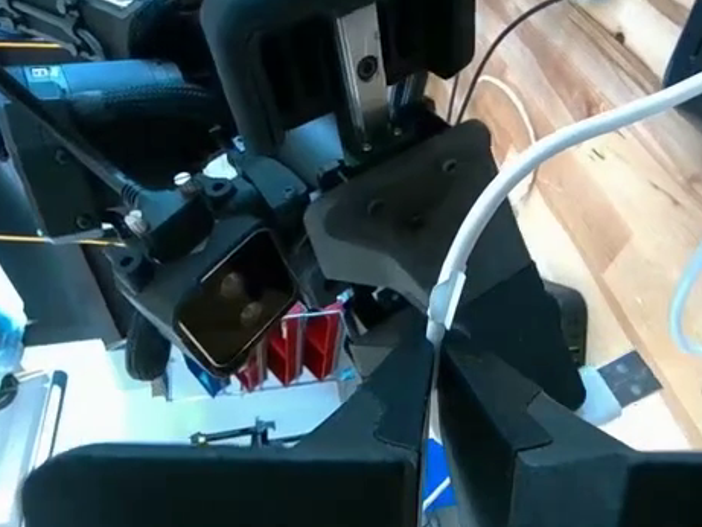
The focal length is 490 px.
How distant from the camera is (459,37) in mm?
135

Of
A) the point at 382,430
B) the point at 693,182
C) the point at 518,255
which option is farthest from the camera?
the point at 693,182

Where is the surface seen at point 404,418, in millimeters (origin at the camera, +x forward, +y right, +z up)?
(65, 7, -20)

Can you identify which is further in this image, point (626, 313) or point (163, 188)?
point (626, 313)

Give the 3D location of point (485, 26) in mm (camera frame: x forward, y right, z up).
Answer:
(495, 137, 242)

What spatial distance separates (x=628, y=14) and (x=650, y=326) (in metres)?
0.20

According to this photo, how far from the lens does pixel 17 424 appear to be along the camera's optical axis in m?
3.70

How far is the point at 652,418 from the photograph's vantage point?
0.31 m

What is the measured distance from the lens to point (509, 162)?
46.7cm

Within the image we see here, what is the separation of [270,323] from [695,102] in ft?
0.75

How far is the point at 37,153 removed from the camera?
185 millimetres

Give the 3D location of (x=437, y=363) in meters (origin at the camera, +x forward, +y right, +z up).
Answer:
(0.091, 0.016, -0.019)

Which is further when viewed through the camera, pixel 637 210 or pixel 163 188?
pixel 637 210

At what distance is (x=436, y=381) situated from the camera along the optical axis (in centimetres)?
9.3

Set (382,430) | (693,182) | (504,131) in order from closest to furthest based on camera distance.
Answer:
(382,430)
(693,182)
(504,131)

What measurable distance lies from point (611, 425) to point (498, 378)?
13.34 inches

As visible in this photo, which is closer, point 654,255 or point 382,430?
point 382,430

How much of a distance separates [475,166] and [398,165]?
0.03 meters

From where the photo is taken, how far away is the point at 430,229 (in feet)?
0.49

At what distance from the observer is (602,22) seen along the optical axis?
0.33 metres

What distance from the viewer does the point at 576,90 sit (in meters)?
0.36

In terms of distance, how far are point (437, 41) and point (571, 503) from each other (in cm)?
12.5

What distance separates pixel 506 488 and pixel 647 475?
0.097ft
